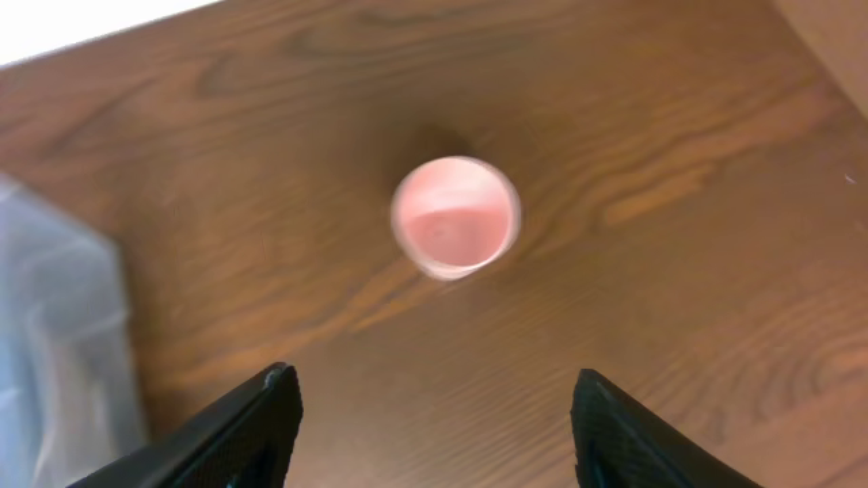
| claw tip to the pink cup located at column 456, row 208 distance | 263 mm |
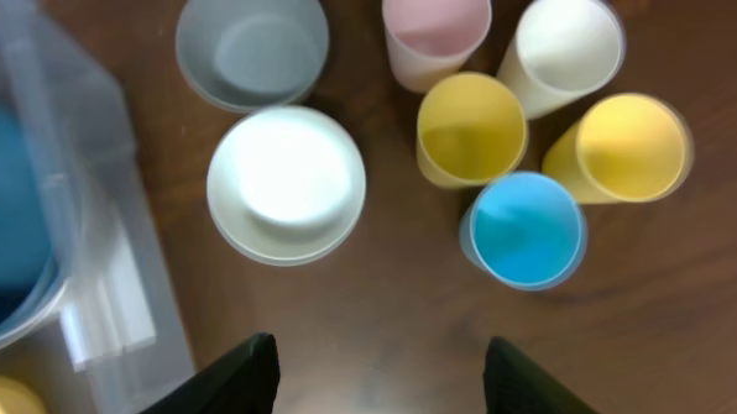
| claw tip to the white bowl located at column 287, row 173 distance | 274 mm |
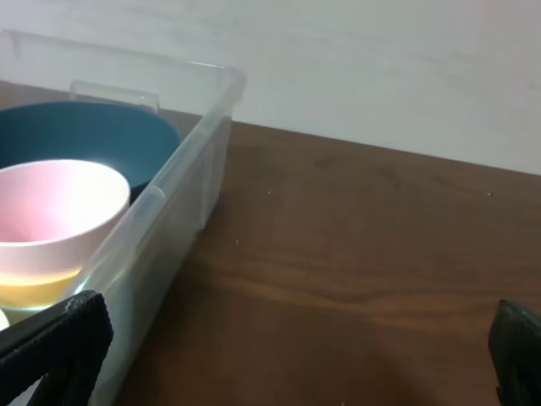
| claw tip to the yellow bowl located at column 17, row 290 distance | 142 mm |
